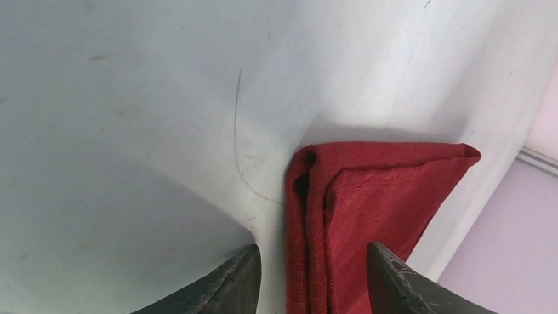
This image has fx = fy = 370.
- If the gripper moves 0.08 metres in the direction it points, is it still short of the cloth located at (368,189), or not? Return a boolean.
- false
- sideways move needed to align with the cloth?
- 0.030 metres right
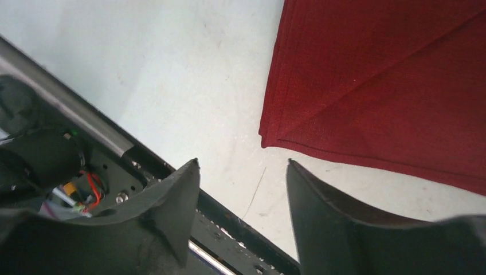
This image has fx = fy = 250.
- If the gripper moves 0.2 metres in the direction it points, is it still short of the cloth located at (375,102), or not? Return a boolean.
- false
- sideways move needed to align with the cloth?
- 0.113 metres right
